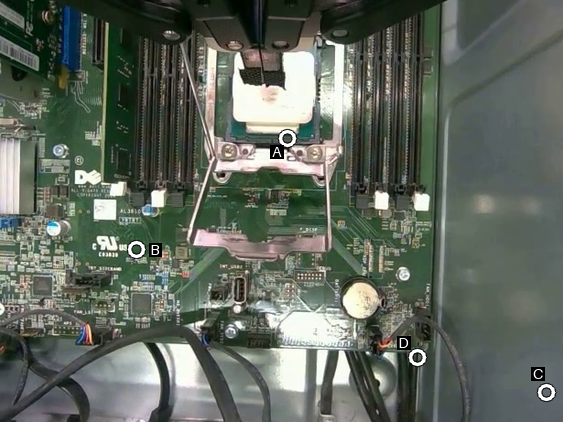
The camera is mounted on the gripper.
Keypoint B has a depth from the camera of 0.207 m.
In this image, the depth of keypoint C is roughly 0.108 m.
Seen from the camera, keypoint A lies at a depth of 0.198 m.
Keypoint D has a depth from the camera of 0.213 m.
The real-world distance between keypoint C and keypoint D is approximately 0.110 m.
